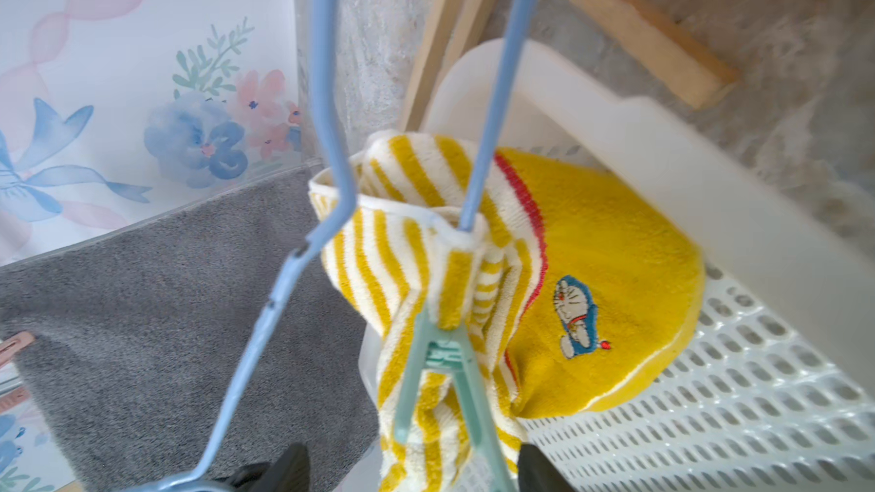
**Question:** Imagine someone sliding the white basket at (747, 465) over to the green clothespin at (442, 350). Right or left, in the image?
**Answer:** left

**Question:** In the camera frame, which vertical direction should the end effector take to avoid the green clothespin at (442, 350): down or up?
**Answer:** down

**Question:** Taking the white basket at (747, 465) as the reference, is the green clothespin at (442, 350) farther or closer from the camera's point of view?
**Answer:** closer

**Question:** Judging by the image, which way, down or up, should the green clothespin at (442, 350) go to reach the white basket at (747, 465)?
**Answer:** down

